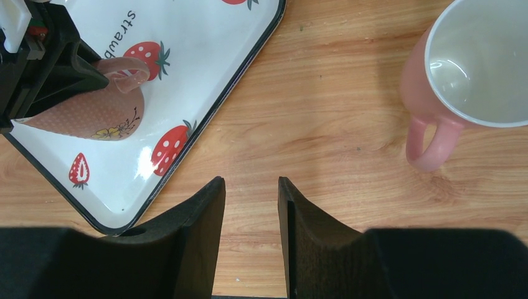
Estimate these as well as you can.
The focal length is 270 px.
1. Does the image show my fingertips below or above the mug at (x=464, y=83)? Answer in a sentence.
In the image, the fingertips are below the mug at (x=464, y=83).
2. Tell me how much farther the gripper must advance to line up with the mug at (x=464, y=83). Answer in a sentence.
Along the tool axis, the mug at (x=464, y=83) sits beyond the tool tip by 11.7 cm.
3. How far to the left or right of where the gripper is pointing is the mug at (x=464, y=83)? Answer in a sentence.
The TCP must translate sideways to align with the mug at (x=464, y=83), by 18.8 cm right.
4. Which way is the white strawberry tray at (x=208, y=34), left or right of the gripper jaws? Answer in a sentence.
To grasp the white strawberry tray at (x=208, y=34), the jaws have to slide left.
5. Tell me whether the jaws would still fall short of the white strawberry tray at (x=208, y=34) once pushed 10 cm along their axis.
yep
